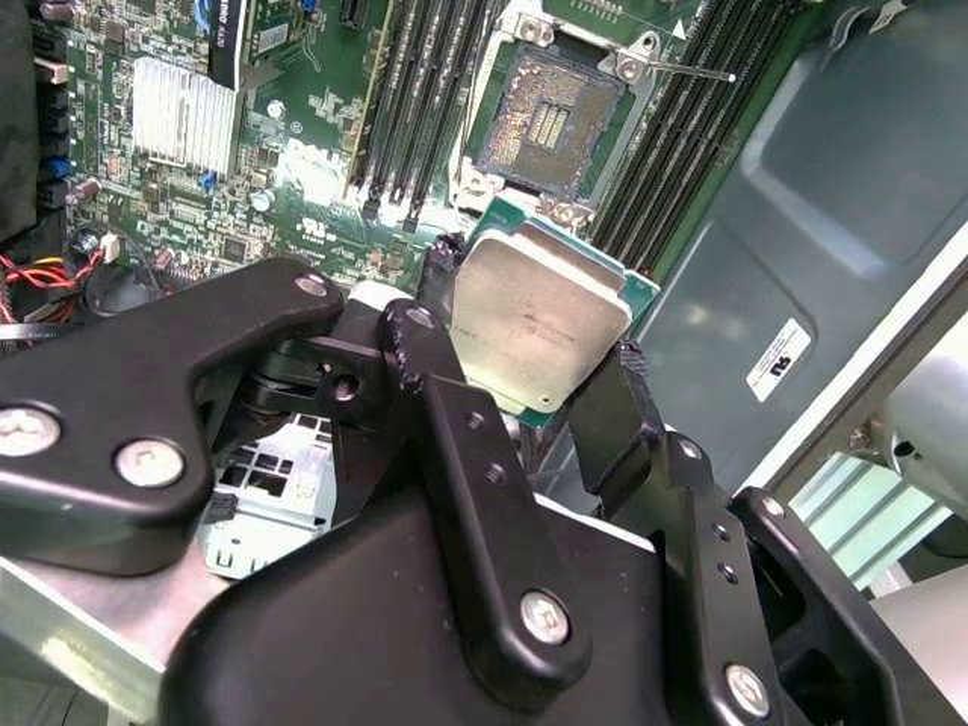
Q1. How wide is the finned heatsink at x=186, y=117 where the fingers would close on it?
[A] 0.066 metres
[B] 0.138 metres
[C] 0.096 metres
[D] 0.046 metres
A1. D

